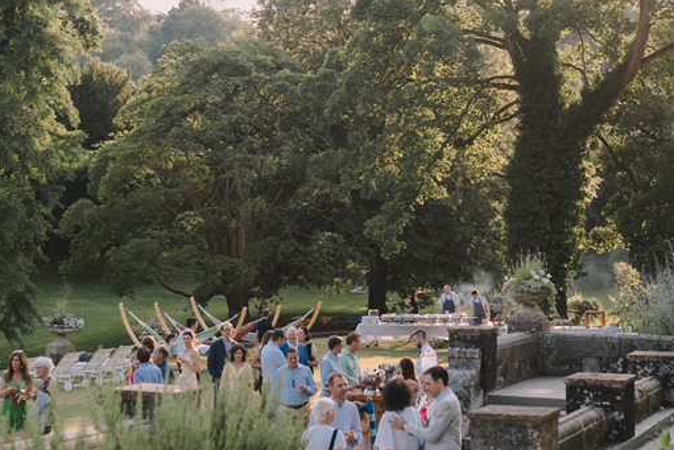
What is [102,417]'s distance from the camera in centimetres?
432

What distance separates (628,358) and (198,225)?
917 inches

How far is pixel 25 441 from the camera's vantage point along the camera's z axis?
4.10m

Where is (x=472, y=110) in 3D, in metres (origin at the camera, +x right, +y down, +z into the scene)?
(3.24, -2.75, 26.67)

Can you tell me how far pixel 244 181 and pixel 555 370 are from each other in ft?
57.4

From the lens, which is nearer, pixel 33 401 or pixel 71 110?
pixel 33 401

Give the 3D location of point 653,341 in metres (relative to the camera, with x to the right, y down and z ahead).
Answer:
(3.81, 1.38, 13.76)

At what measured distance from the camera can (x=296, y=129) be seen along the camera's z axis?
32.9m

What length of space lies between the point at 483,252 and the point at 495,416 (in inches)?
1088

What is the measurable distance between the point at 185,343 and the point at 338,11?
24.6 metres

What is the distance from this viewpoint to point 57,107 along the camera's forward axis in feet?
92.4

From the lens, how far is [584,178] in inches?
1057

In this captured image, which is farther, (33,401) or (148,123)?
(148,123)

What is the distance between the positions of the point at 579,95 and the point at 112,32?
155ft

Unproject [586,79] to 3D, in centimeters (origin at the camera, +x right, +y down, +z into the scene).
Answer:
(620, -361, 2776)

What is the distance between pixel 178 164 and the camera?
107 ft

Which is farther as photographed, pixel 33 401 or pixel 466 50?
pixel 466 50

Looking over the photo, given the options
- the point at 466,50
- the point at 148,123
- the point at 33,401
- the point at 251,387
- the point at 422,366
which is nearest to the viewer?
the point at 251,387

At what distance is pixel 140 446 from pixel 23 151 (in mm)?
23669

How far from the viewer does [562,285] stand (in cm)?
2607

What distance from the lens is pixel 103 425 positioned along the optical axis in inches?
171

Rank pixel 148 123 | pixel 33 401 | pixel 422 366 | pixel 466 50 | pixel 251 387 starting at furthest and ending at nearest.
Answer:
1. pixel 148 123
2. pixel 466 50
3. pixel 422 366
4. pixel 33 401
5. pixel 251 387

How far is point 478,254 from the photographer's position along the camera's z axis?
3481 cm
